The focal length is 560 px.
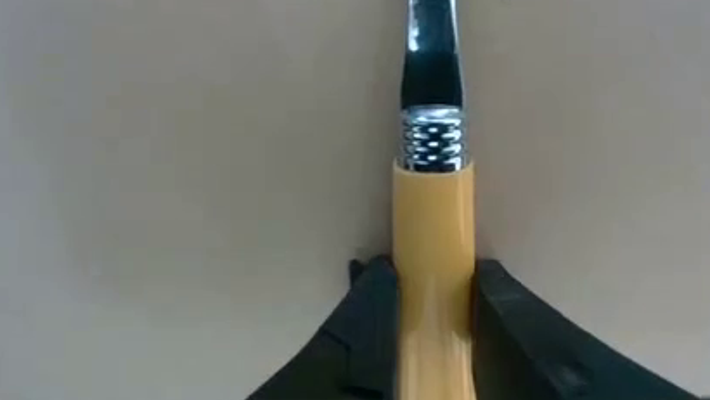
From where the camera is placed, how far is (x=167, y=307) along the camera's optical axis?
11.3 centimetres

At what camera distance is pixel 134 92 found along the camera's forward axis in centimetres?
9.1

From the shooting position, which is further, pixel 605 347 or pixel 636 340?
pixel 636 340

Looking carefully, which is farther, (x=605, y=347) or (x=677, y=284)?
(x=677, y=284)

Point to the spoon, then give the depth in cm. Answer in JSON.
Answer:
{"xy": [432, 236], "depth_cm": 9.1}

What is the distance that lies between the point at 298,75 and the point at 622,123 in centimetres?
5.1

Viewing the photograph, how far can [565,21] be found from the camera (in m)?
0.08

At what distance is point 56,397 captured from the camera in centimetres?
13.0

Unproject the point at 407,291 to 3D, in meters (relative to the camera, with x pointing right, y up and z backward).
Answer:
(0.009, -0.016, -0.094)

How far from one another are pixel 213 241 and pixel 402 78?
0.05m

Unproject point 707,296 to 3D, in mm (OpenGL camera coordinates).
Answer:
(65, -18, -98)

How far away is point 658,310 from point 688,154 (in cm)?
3.2

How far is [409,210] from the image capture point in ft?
0.30

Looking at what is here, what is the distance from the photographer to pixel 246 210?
100mm

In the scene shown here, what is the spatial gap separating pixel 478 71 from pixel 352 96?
2.0 cm

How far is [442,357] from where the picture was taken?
9.6 cm

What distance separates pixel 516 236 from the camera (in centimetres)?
9.6
